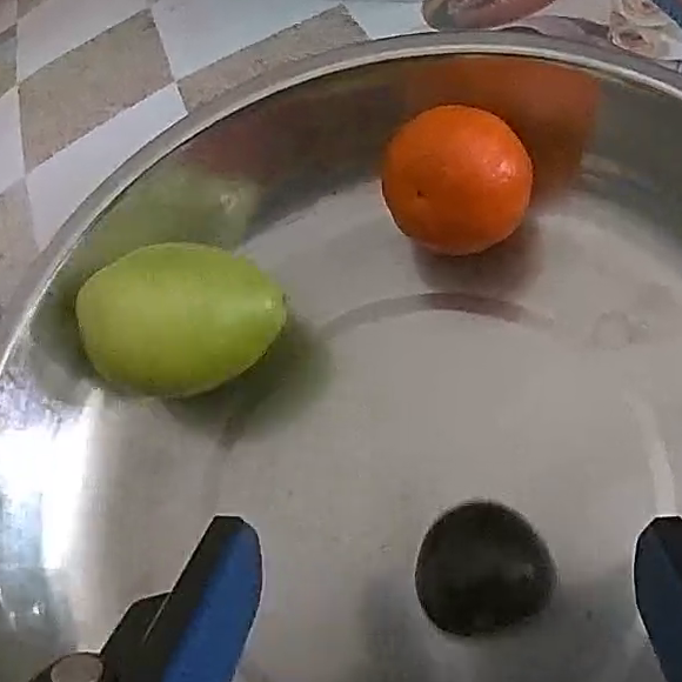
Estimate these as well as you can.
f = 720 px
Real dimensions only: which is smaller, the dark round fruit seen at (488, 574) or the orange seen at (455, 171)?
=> dark round fruit
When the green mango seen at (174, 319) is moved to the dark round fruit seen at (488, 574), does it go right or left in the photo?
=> right
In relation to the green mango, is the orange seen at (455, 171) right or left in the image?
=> right
